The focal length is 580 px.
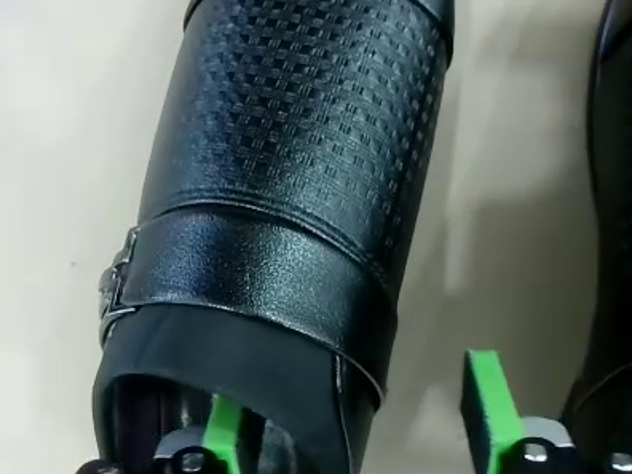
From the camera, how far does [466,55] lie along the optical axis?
0.598ft

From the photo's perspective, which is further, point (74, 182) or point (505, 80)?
point (74, 182)

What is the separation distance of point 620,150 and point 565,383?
97mm

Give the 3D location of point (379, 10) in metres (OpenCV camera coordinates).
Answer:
(0.016, -0.060, 0.146)

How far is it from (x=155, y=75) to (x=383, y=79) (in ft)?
0.31

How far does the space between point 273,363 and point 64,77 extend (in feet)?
0.51

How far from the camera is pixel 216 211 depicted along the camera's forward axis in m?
0.13

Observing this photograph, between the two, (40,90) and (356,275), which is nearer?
(356,275)

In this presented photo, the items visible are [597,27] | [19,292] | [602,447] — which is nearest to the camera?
[602,447]

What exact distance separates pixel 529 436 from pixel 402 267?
2.30 inches

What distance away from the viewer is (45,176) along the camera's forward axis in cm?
21.5

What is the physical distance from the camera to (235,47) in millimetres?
146

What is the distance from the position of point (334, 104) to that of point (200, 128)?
34 millimetres

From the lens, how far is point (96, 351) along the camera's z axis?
22.7 centimetres

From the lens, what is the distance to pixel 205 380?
0.354ft

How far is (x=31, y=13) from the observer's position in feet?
0.67

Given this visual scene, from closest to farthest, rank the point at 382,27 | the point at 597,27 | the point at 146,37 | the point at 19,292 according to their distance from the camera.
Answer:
the point at 382,27 < the point at 597,27 < the point at 146,37 < the point at 19,292

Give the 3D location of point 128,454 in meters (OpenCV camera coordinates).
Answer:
(-0.045, 0.051, 0.127)

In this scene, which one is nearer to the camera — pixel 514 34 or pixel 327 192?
pixel 327 192

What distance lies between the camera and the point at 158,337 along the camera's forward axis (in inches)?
4.62

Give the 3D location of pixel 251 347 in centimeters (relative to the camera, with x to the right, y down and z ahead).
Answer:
(-1.3, 2.3, 11.7)

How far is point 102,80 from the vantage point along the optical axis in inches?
8.02

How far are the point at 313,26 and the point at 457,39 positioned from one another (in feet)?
0.20
